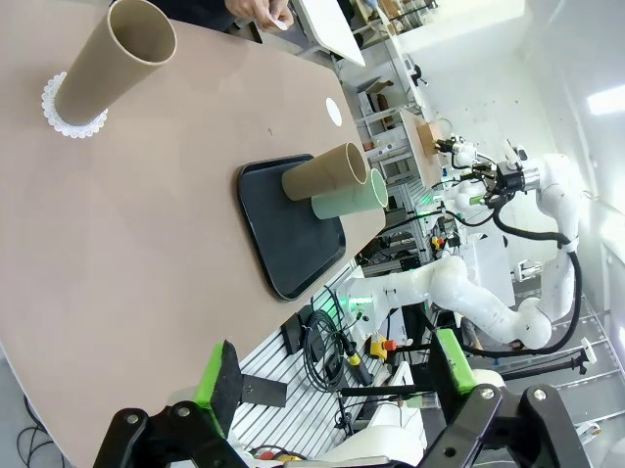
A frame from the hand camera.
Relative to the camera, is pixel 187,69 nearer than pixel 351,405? Yes
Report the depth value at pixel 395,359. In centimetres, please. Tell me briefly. I'd say 134.9 centimeters.
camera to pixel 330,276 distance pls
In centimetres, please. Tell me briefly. I'd estimate 80.7 centimeters.
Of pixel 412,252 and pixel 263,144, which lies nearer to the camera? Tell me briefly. Pixel 263,144, I think.
